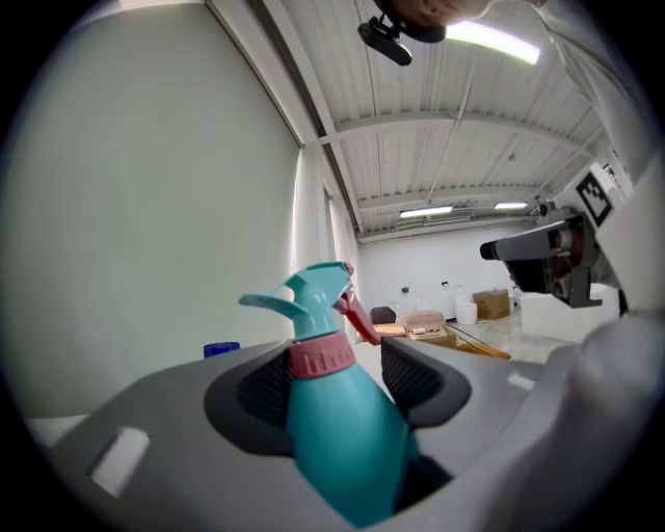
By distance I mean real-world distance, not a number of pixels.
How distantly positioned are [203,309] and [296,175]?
4.297ft

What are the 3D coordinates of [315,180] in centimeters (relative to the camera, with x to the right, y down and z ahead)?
(-15.6, -73.2, 126.4)

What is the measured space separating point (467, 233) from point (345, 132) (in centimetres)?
410.3

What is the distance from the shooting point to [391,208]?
10.706ft

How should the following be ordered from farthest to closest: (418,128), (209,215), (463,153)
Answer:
(463,153) > (418,128) > (209,215)

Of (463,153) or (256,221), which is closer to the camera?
(256,221)

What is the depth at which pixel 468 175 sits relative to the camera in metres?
2.132

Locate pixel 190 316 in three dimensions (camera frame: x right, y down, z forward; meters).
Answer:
(-0.419, 0.153, 0.354)

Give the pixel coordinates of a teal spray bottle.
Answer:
[342,416]

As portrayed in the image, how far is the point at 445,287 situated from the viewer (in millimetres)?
3461

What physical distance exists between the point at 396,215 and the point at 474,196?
177.1 cm

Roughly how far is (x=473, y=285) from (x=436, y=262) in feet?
3.812

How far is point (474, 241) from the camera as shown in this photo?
337.2cm

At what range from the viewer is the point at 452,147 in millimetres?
1647

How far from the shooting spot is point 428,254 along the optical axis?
3.717 meters

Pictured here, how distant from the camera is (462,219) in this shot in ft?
10.365

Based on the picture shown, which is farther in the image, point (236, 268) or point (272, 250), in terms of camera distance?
point (272, 250)

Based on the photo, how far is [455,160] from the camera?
74.12 inches
